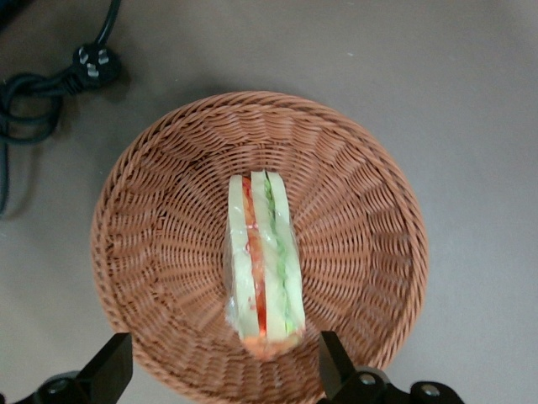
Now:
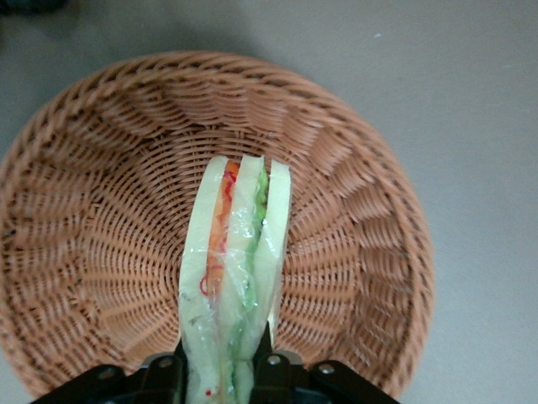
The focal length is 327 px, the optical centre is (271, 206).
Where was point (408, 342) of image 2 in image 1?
[414, 276]
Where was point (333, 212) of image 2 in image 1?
[341, 191]
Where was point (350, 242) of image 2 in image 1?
[359, 212]
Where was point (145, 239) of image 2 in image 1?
[202, 237]
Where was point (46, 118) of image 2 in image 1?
[127, 159]
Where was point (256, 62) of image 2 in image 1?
[267, 94]
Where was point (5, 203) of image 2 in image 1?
[106, 224]
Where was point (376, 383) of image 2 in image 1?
[396, 314]
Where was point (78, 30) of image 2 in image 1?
[130, 92]
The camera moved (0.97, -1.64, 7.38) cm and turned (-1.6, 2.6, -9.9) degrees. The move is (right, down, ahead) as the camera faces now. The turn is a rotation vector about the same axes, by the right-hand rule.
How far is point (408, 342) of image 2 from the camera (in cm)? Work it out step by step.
Same point in image 1: (414, 276)
Lens distortion: small
With the camera's turn undone = (414, 276) rotated by (1.6, -2.6, 9.9) degrees = (383, 287)
Parallax in y = 287 - 342 = -55 px
Pixels from centre = 287 - 206 = 81 px
Depth = (focal length * move down - pixels from centre * move ahead) / parallax = (327 * (-1.64) - 81 * 7.38) / (-55) = (-536.28 - 597.78) / (-55) = -1134.06 / (-55) = 20.6 cm
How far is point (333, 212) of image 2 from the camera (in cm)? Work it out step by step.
Same point in image 1: (341, 191)
Lens distortion: small
With the camera's turn undone = (341, 191) rotated by (1.6, -2.6, 9.9) degrees = (328, 193)
Parallax in y = 193 - 212 = -19 px
Pixels from centre = 193 - 206 = -13 px
Depth = (focal length * move down - pixels from centre * move ahead) / parallax = (327 * (-1.64) - (-13) * 7.38) / (-19) = (-536.28 - (-95.94)) / (-19) = -440.34 / (-19) = 23.2 cm
